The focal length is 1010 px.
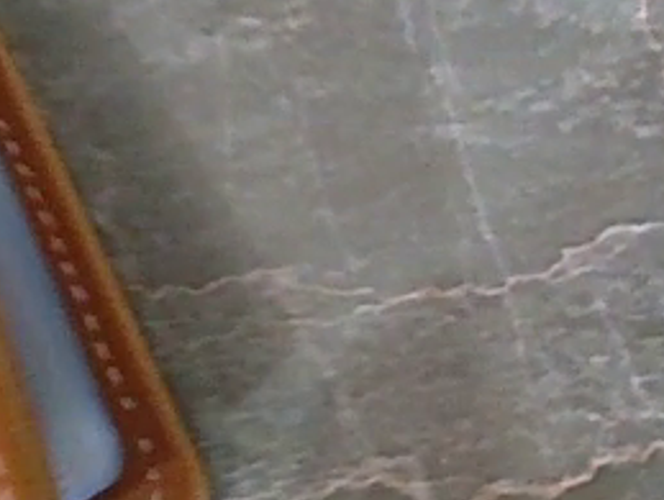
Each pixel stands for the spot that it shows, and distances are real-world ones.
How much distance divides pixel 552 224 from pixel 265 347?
30 mm

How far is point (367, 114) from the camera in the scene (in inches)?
3.73

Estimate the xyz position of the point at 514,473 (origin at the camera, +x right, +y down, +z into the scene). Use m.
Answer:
(0.016, 0.020, 0.088)

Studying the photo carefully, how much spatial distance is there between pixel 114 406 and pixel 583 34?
0.055 metres

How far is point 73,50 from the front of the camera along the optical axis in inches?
4.25

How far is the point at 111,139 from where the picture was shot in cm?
10.6

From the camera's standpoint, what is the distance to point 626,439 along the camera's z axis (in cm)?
8.4

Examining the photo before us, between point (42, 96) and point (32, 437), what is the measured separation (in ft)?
0.137

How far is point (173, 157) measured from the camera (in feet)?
0.337

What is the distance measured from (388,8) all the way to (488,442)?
0.041 meters

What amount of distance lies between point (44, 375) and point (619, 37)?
0.059 metres

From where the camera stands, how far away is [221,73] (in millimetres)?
101

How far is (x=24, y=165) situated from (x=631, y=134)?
0.192 ft

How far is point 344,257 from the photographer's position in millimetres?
95

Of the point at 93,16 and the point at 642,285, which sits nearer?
the point at 642,285

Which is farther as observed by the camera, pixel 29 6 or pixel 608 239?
pixel 29 6

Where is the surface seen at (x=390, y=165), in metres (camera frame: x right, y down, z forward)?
(0.005, -0.008, 0.094)

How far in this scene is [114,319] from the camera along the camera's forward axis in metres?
0.098

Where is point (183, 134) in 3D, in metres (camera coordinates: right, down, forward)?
(-0.015, -0.011, 0.102)

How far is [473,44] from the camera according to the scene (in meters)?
0.091

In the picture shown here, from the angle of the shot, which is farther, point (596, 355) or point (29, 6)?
point (29, 6)
